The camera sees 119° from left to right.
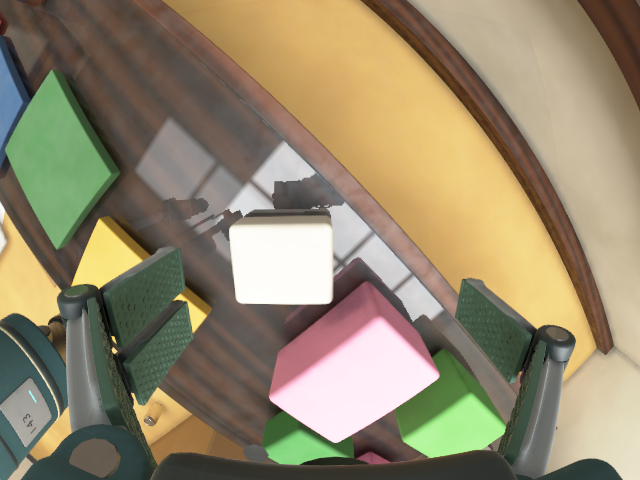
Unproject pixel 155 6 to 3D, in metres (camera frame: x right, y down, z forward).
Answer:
(-0.258, -0.366, 0.337)

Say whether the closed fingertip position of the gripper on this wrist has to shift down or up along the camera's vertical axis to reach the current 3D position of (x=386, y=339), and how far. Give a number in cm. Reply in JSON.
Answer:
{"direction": "down", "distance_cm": 7.4}

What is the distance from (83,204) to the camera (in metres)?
0.366

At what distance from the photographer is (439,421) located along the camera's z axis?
34.3 cm

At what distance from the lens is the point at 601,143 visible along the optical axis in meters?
0.537

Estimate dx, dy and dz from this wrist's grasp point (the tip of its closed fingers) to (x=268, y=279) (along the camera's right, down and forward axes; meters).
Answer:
(-0.062, 0.012, 0.183)

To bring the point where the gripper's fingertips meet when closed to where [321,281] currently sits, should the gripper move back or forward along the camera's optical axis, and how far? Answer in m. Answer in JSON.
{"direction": "forward", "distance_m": 0.183}

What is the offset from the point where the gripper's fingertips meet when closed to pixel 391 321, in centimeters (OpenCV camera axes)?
(7.9, 5.8, 16.2)

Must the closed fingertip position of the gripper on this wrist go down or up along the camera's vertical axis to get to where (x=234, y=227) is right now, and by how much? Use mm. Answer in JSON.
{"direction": "up", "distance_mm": 49}

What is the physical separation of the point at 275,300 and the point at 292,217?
103 mm

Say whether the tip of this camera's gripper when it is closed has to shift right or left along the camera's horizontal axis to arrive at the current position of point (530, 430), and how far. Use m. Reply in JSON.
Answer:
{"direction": "right", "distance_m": 0.055}

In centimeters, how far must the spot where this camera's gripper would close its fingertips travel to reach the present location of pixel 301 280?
18.4

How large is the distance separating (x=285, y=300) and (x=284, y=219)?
97mm

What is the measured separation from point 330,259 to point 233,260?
4.45 inches

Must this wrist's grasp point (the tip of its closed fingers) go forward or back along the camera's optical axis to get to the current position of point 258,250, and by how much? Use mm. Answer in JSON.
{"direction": "forward", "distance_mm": 174}

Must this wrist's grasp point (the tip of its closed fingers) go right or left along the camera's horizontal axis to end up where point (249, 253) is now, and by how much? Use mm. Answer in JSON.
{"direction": "left", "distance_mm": 82}

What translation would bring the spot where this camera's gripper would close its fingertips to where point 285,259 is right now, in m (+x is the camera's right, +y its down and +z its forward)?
(-0.041, -0.012, 0.176)

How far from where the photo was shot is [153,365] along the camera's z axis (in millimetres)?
129

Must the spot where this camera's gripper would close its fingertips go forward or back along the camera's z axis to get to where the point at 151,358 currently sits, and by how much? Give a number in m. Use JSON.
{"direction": "back", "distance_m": 0.045}

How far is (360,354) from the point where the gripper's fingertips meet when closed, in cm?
18.2
